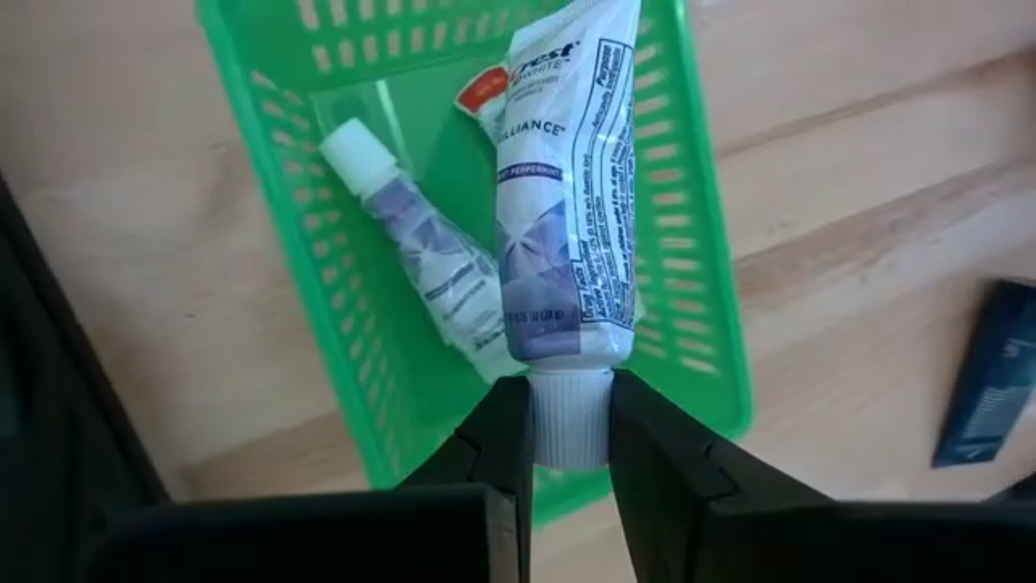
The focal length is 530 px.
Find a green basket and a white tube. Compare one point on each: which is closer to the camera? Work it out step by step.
Green basket: pixel (282, 38), depth: about 13.0 cm
White tube: pixel (567, 138), depth: about 10.0 cm
Compare the depths: 10.0 < 13.0
Answer: white tube
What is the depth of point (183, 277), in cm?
17.1
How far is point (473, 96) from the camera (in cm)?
18.1
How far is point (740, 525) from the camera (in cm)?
5.1
